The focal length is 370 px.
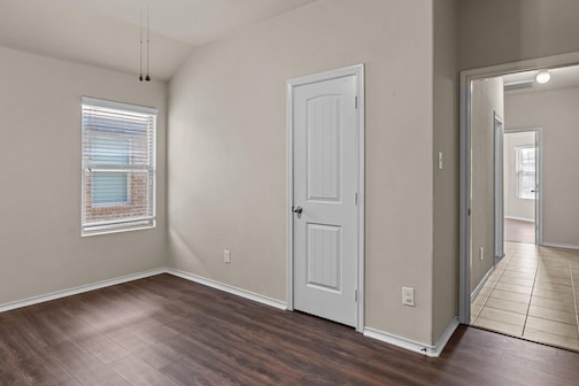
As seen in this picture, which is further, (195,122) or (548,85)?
(548,85)

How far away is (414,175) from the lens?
2.75 m

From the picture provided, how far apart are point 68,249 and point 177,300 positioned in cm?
131

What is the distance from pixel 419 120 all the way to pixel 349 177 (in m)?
0.69

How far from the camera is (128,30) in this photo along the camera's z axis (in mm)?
3611

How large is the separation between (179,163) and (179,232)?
2.84ft

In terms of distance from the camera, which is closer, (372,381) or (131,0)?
(372,381)

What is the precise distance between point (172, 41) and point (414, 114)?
2767 mm

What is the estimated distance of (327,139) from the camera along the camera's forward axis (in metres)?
3.19

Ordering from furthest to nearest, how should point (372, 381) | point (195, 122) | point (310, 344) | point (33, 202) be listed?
point (195, 122)
point (33, 202)
point (310, 344)
point (372, 381)

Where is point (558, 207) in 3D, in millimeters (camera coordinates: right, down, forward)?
(4718, 245, 6855)

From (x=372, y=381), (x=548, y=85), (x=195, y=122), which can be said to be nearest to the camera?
(x=372, y=381)

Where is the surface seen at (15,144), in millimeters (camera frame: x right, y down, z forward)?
(-2625, -468, 3316)

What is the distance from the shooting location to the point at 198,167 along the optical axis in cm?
428

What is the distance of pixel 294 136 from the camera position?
3.39 m

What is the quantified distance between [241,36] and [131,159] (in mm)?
1976

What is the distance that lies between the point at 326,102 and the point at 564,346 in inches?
101

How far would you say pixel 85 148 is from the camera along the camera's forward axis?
3.88 m

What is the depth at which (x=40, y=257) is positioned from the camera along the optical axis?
3.53 meters

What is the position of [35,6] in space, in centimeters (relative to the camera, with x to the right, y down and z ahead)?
(-219, -161, 297)

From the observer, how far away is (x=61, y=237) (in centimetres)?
369

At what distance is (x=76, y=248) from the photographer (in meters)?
3.80

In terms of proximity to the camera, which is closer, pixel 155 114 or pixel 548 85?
pixel 155 114
